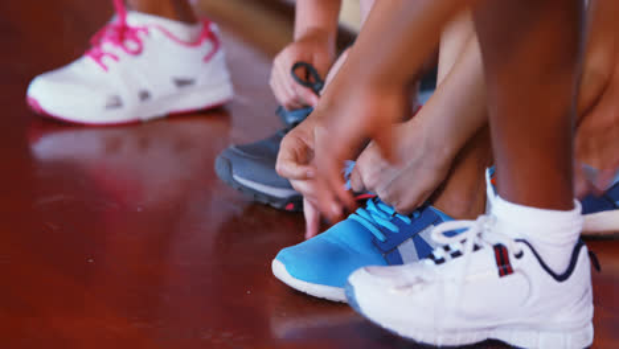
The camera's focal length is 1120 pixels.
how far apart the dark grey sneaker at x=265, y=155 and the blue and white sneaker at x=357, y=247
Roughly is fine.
23 cm
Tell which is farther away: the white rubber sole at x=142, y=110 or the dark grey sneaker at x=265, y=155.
The white rubber sole
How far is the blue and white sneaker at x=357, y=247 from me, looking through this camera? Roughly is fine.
97 cm
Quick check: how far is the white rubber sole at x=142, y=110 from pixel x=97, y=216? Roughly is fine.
34 cm
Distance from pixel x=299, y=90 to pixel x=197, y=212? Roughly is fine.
18 cm
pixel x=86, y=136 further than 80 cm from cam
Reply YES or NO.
YES
